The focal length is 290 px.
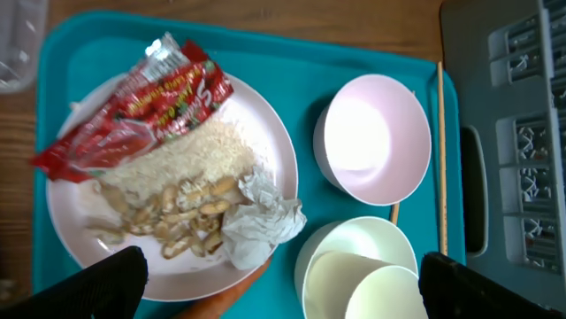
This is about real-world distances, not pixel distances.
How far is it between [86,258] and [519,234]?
0.40m

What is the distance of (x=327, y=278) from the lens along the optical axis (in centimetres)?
23.1

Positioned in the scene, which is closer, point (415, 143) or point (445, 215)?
point (415, 143)

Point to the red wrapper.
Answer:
(133, 105)

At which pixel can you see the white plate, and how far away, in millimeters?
(68, 211), 206 millimeters

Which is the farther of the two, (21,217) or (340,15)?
(340,15)

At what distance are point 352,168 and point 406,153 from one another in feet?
0.19

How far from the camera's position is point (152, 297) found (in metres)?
0.21

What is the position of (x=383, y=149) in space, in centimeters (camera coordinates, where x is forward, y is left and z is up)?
(31.4, -10.9, 1.2)

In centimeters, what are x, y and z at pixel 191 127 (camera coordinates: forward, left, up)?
(21.6, 7.0, 2.5)

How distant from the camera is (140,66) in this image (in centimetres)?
20.8

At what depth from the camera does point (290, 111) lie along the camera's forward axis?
28.3 centimetres

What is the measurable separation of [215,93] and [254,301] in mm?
185

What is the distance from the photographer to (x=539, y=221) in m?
0.28

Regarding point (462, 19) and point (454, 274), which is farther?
point (462, 19)

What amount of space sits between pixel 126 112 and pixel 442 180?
0.33 metres

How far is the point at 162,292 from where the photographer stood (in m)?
0.22

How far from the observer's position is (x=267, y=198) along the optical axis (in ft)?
0.76

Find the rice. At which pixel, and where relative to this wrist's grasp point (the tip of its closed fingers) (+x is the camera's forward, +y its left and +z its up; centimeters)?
[199, 155], offset (14.2, 6.9, 3.8)

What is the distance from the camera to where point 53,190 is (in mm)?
199
